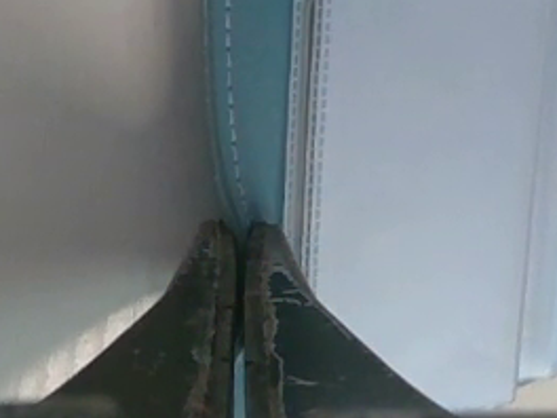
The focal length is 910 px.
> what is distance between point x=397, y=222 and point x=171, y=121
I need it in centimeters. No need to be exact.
My estimate is 5 cm.
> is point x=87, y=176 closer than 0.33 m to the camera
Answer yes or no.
Yes.
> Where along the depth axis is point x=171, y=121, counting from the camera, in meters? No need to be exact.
Around 0.14 m.
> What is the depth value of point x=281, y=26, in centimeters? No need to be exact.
The camera is 14 cm from point x=281, y=26.
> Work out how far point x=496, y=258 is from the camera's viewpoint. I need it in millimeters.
Point x=496, y=258 sits about 185 mm away.
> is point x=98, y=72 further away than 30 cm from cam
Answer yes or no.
No.
